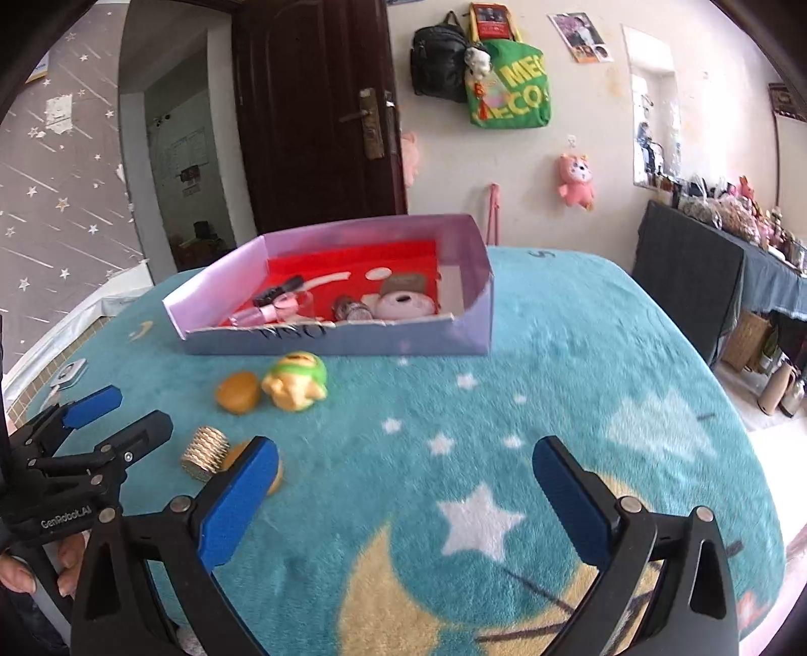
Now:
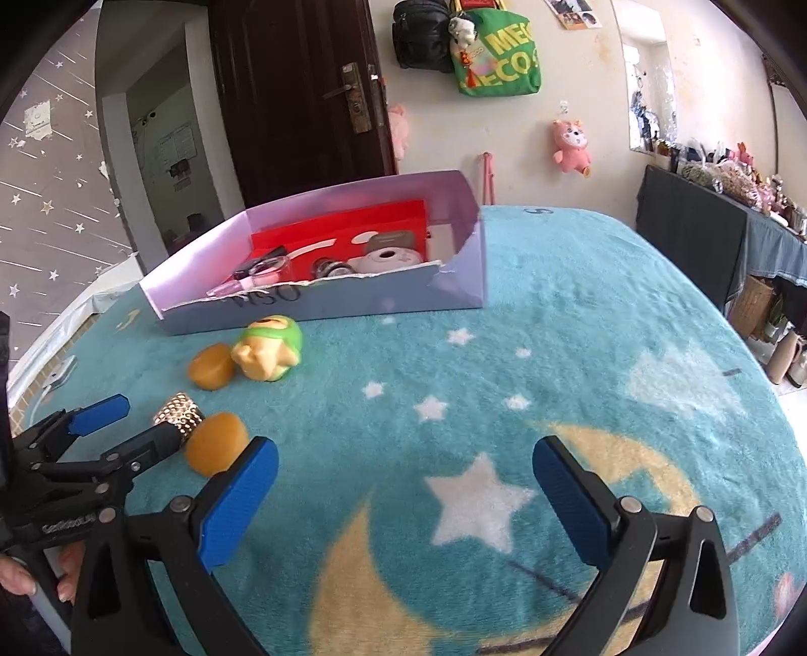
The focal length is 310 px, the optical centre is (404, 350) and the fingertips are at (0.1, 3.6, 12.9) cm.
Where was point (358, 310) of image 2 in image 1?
[376, 350]
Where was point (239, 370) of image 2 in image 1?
[268, 399]
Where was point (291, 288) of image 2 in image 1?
[318, 328]
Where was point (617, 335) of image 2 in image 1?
[603, 384]
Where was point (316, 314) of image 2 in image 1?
[337, 351]
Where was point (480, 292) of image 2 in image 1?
[486, 342]
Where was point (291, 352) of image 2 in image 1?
[318, 388]
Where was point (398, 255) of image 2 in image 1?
[413, 300]
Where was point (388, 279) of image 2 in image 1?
[406, 327]
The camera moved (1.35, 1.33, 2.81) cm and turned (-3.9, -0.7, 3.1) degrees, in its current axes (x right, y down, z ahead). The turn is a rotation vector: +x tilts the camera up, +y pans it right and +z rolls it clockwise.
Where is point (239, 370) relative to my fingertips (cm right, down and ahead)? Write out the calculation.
Match in image 1: (268, 399)
Lens distortion: too large to triangulate
Depth ≈ 19.8 cm
Right of the camera ≈ -11.7 cm
Down from the camera ≈ 1.4 cm
Offset = (right, down, depth) - fingertips = (-11.7, 1.4, 19.8) - (0.1, 3.6, 12.9) = (-11.8, -2.2, 6.9) cm
Between the fingers? no
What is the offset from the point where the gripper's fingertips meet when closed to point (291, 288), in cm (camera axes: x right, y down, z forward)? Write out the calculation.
Match in image 1: (318, 328)
Lens distortion: too large to triangulate
Depth ≈ 19.9 cm
Right of the camera ≈ -7.7 cm
Down from the camera ≈ -4.2 cm
Offset = (right, down, depth) - fingertips = (-7.7, -4.2, 19.9) - (0.1, 3.6, 12.9) = (-7.8, -7.8, 7.0) cm
Between the fingers? no
